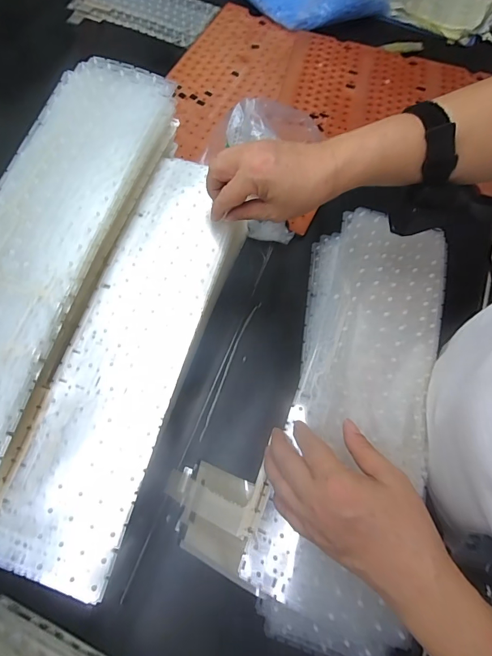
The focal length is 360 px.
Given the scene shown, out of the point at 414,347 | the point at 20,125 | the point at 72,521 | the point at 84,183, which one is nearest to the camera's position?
the point at 72,521

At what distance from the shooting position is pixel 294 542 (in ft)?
1.17

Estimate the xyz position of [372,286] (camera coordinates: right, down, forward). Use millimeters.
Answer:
(137, -51, 438)

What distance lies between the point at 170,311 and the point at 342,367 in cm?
19.2

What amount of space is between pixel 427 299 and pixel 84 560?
424 millimetres

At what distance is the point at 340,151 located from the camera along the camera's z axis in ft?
1.11

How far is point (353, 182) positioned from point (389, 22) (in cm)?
61.6

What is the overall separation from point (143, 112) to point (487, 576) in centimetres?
50.3

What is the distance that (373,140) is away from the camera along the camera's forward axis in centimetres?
33.4

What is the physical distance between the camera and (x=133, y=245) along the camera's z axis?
373 mm

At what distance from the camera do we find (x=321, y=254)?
549mm

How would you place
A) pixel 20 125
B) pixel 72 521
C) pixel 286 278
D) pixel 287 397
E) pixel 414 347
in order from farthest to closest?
pixel 20 125, pixel 286 278, pixel 287 397, pixel 414 347, pixel 72 521

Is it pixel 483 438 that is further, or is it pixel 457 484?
pixel 457 484

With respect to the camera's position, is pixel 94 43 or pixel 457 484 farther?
pixel 94 43

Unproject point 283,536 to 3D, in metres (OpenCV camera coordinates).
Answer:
(0.029, 0.191, 0.358)

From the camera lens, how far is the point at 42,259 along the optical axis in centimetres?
30.3

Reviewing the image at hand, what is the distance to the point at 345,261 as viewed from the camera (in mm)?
447

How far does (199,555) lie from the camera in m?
0.40

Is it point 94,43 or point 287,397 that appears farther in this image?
point 94,43

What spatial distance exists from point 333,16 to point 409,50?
157 mm

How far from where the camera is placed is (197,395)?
1.562ft

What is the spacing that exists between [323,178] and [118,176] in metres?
0.20

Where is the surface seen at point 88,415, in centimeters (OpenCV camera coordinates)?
(-14.5, 7.7, 31.6)
